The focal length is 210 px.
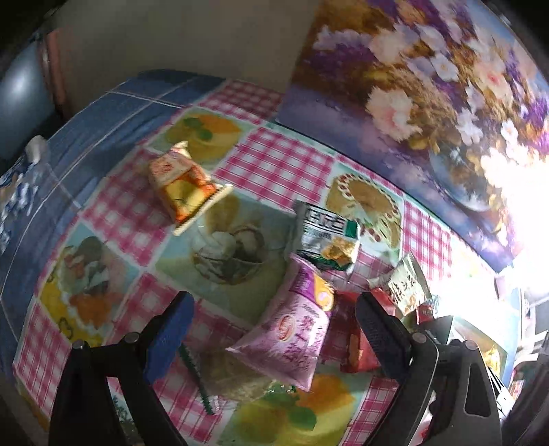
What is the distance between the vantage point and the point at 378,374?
16.2 cm

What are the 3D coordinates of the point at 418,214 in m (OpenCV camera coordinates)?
(0.226, -0.033, 0.272)

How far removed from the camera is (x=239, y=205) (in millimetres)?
218

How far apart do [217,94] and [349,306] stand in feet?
1.298

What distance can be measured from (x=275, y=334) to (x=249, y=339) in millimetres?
17

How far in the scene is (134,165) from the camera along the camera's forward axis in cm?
21.7

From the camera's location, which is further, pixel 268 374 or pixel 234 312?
pixel 234 312

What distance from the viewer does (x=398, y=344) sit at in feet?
0.212

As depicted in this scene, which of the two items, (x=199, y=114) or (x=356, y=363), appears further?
(x=199, y=114)

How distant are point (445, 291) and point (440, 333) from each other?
0.254 ft

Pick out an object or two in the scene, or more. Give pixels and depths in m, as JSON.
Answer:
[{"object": "pink packet", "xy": [292, 329], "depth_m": 0.127}]

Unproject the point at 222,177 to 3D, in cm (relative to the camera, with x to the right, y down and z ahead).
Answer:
(-5.9, -6.7, 23.1)

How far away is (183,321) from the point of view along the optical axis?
9.2 cm

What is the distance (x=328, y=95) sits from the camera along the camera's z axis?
240 millimetres

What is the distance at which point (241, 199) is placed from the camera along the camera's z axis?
22.2 cm

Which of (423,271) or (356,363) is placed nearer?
(356,363)

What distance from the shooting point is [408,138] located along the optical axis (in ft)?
0.764

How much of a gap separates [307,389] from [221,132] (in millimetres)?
309
